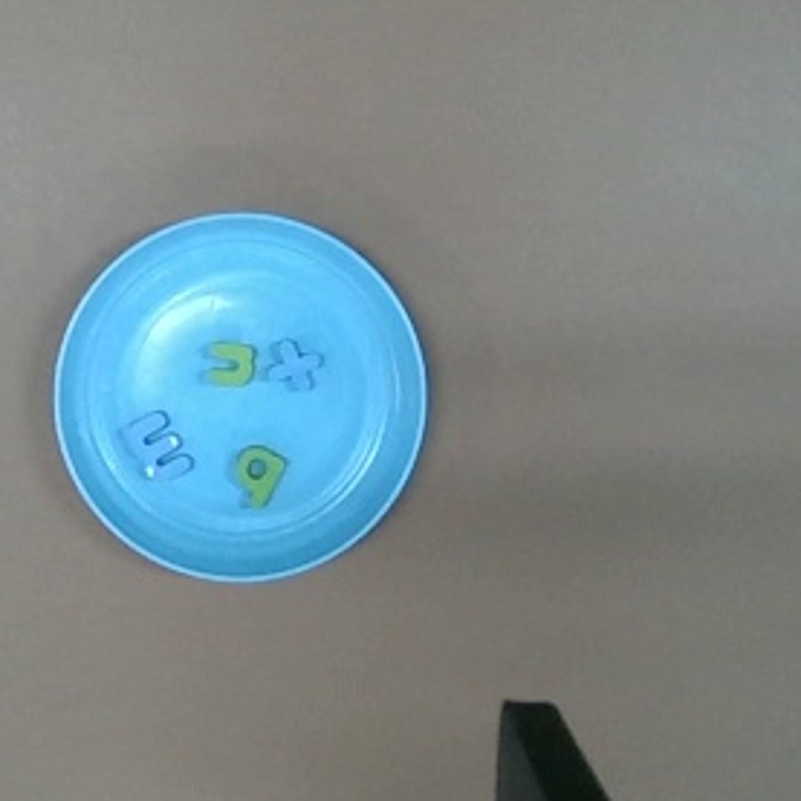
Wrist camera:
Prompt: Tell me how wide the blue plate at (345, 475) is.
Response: 20.1 cm

